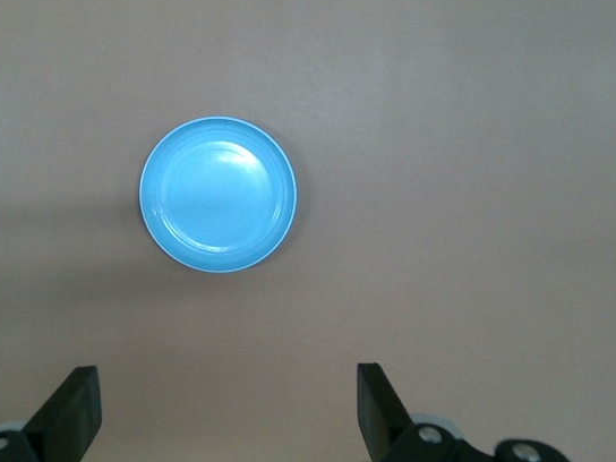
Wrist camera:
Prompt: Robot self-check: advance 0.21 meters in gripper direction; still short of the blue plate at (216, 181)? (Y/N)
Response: Y.

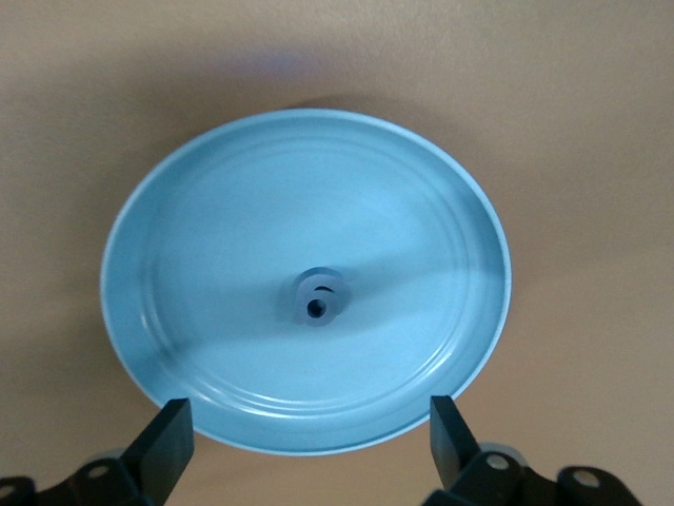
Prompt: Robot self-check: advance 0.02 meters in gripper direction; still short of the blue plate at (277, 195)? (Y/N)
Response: Y.

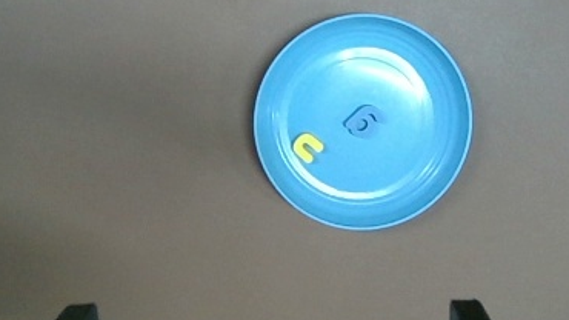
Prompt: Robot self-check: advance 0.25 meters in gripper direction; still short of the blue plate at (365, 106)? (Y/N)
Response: Y.

